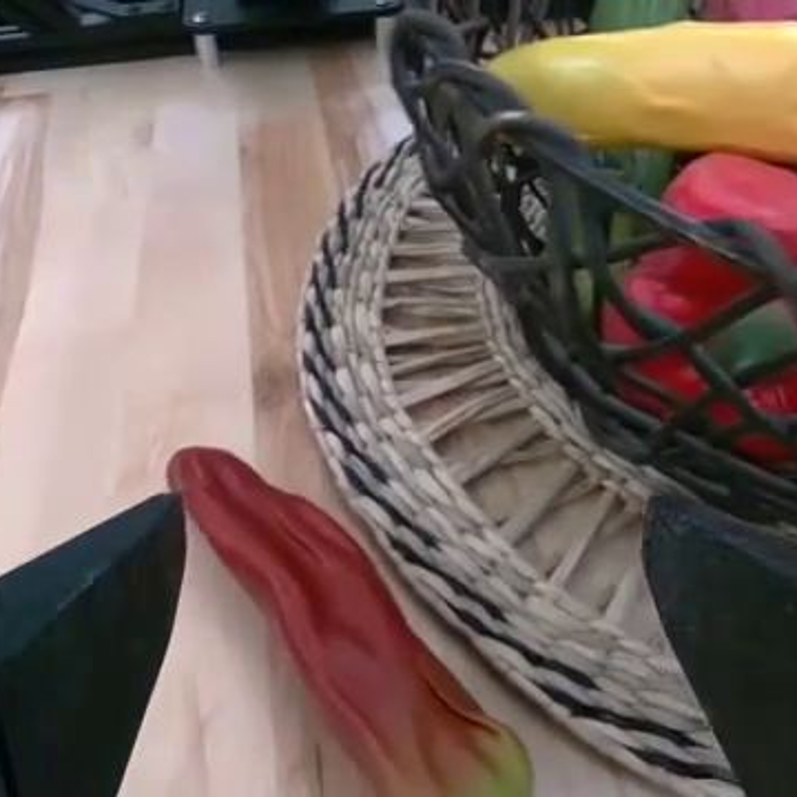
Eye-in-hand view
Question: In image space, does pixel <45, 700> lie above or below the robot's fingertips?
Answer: below

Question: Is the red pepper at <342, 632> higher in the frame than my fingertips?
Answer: no

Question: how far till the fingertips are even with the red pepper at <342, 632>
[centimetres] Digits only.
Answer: 3.8

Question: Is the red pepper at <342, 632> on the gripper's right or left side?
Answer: left

